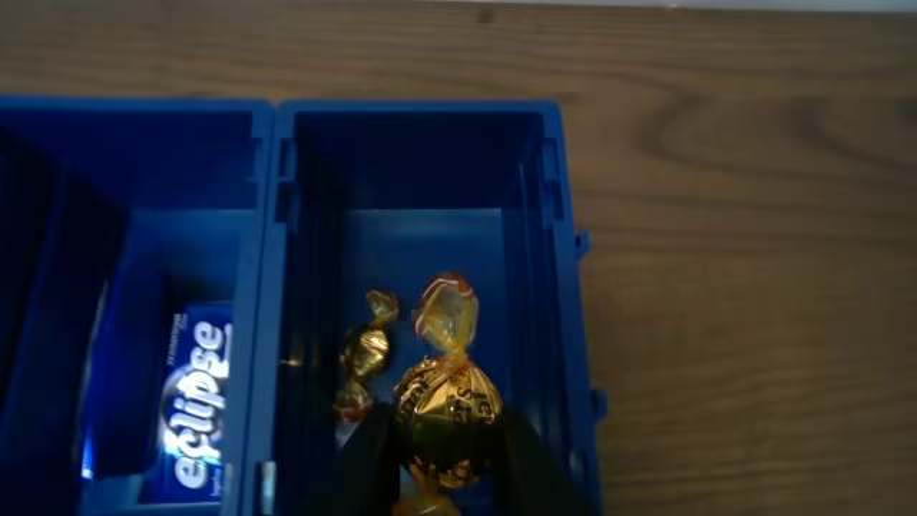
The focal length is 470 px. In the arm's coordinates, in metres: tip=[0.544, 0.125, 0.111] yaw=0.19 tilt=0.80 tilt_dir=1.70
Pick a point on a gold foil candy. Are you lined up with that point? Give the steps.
Gold foil candy: at (447, 406)
Spot straight below the gripper: (457, 406)
Error right in the image: about -0.003 m
Error up in the image: about 0.000 m
Image right, in the arm's axes = (cos(yaw), sin(yaw)) = (cos(0.19), sin(0.19)) = (0.982, 0.189)
Image up, in the arm's axes = (-sin(yaw), cos(yaw)) = (-0.189, 0.982)
Move = error right * image right + error up * image up = -0.003 * (0.982, 0.189) + 0.000 * (-0.189, 0.982) = (-0.003, -0.001) m
Target = tip + move = (0.544, 0.125) + (-0.003, -0.001) = (0.541, 0.124) m
Length of the move = sqrt((-0.003)^2 + (-0.001)^2) = 0.003 m
Lined up (within 0.02 m)? 0.003 < 0.02, so yes
